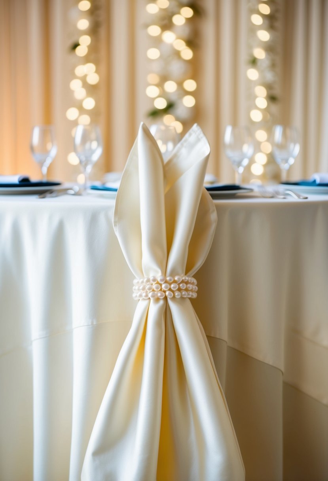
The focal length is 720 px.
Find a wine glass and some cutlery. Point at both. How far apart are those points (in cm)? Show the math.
Wine glass: pixel (87, 148), depth ≈ 212.6 cm
Cutlery: pixel (60, 192), depth ≈ 196.7 cm
Gap across the image ≈ 15.1 cm
Depth gap = 212.6 - 196.7 = 15.9 cm
Total distance = sqrt(gap across the image^2 + depth gap^2) = sqrt(15.1^2 + 15.9^2) = 21.9 cm
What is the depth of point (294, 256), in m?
1.758
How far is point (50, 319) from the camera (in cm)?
167.0
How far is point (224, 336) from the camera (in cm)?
169.2
